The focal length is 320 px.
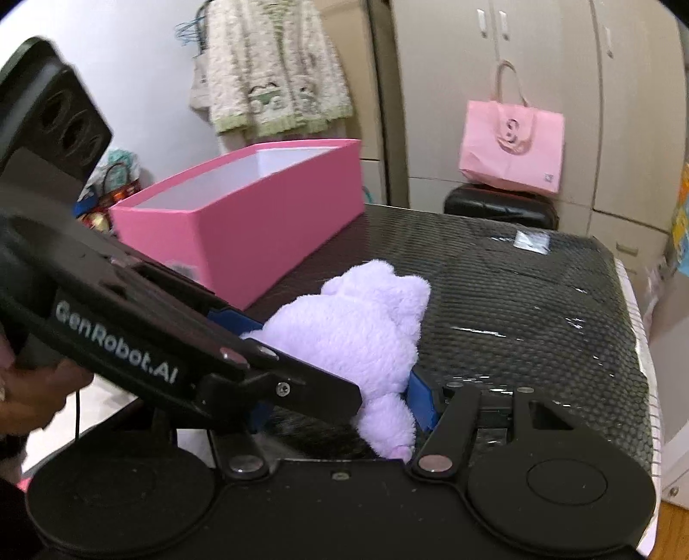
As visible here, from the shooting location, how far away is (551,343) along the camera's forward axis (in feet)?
0.709

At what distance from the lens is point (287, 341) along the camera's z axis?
13.0 cm

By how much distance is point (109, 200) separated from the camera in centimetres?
103.8

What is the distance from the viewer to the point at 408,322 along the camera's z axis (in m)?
0.151

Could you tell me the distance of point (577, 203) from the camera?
2.682 feet

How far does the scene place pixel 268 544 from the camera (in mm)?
38

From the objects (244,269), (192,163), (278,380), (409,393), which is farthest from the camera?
(192,163)

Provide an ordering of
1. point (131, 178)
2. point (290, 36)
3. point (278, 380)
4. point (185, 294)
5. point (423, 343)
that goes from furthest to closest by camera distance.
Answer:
point (131, 178)
point (290, 36)
point (423, 343)
point (185, 294)
point (278, 380)

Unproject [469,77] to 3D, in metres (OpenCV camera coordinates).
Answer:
(0.418, -0.716, 0.790)

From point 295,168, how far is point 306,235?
0.080m

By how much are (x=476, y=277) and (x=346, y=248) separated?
0.508ft

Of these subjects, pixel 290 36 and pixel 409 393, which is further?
pixel 290 36

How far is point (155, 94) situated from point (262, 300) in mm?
1474

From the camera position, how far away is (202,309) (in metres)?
0.158

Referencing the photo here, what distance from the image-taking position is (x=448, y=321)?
10.07 inches

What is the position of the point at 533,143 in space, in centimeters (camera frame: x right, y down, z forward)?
(55.7, -45.0, 72.0)

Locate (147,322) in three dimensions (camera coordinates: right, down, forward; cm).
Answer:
(-4.6, 0.5, 6.7)

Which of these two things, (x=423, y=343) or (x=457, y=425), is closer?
(x=457, y=425)

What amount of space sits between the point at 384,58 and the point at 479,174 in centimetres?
54.8

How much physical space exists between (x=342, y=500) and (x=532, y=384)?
0.197m

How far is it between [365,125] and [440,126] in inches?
14.81

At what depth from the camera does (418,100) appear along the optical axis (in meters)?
0.931

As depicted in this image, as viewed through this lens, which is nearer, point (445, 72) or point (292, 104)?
point (445, 72)
